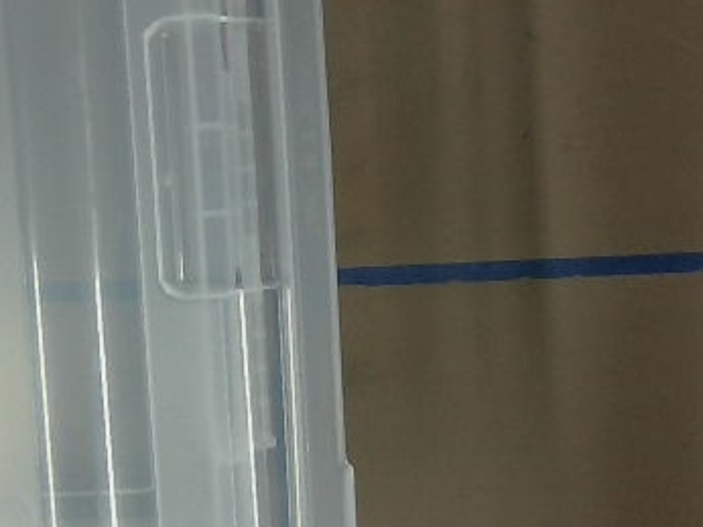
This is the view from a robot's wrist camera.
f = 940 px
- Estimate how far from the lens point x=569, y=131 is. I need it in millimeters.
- about 476 millimeters
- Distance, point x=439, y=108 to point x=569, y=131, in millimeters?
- about 65 millimeters
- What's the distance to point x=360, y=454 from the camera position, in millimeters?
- about 481 millimeters
